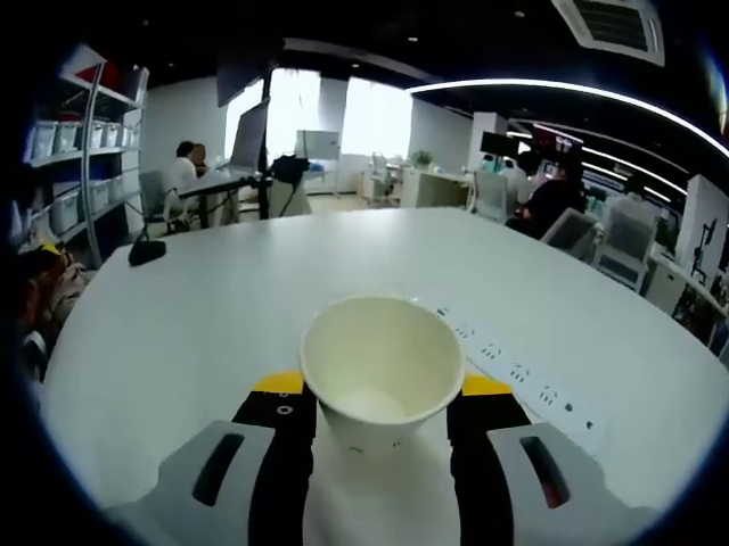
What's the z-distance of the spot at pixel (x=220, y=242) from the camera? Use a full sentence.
Measured from the camera, the spot at pixel (x=220, y=242) is 433 mm away.
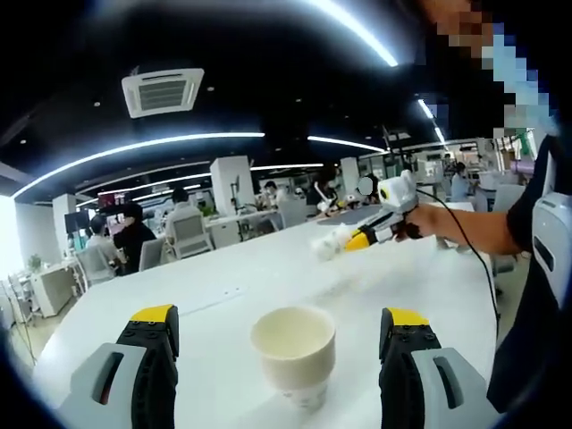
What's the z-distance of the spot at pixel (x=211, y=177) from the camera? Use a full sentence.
Measured from the camera, the spot at pixel (x=211, y=177) is 6128 mm away.
